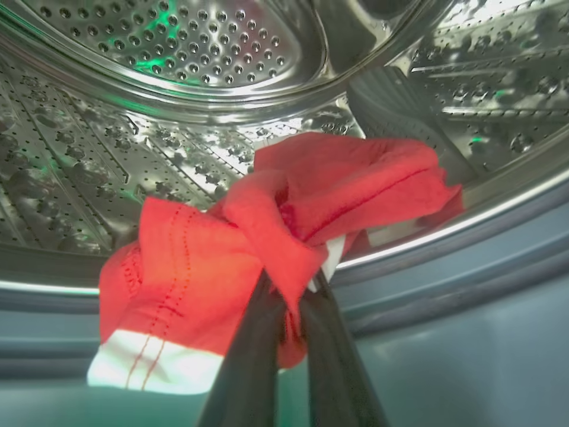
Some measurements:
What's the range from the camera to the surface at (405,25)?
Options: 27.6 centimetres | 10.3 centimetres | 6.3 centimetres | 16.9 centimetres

27.6 centimetres

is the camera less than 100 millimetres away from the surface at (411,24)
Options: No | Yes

No

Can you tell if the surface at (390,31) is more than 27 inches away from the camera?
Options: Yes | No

No

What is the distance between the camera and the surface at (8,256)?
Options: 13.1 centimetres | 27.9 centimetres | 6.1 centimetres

13.1 centimetres

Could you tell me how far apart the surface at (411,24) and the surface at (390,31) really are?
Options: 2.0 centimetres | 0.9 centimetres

2.0 centimetres

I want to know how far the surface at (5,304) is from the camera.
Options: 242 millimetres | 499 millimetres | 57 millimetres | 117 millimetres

117 millimetres

